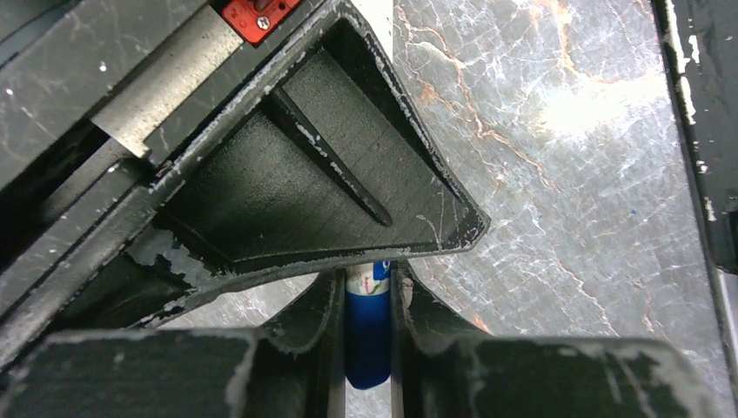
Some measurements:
Q: Between the blue pen cap at (367, 335) and point (398, 155), how far is it?
Options: 53 millimeters | 103 millimeters | 200 millimeters | 27 millimeters
A: 53 millimeters
Q: Identify the one closer to the camera: the blue pen cap at (367, 335) or point (250, 198).
Options: point (250, 198) | the blue pen cap at (367, 335)
A: point (250, 198)
Q: What's the depth to point (674, 268)?
Options: 920 millimeters | 495 millimeters | 266 millimeters | 1711 millimeters
A: 266 millimeters
Q: Taking depth into account, what's the distance between point (168, 111) and point (250, 198)?
Options: 28 millimeters | 50 millimeters
A: 28 millimeters
Q: Who's farther from the camera here, point (398, 155) or point (226, 95)?
Options: point (226, 95) | point (398, 155)
A: point (398, 155)
Q: Estimate how far from the lens point (674, 303) is.
Options: 275 millimeters | 533 millimeters | 142 millimeters | 74 millimeters
A: 275 millimeters
